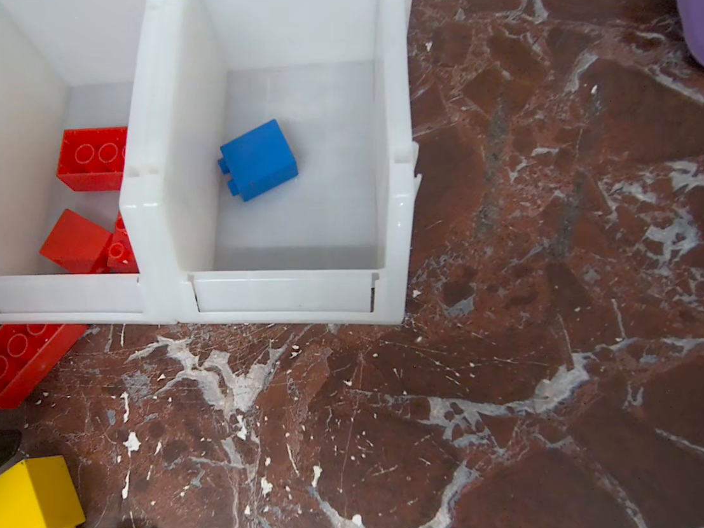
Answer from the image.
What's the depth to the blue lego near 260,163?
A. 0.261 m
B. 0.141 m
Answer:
A
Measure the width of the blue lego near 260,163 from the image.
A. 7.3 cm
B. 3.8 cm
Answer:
B
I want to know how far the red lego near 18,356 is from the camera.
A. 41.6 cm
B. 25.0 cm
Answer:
B
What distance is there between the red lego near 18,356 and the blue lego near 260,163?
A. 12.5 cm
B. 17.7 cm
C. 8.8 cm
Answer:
B
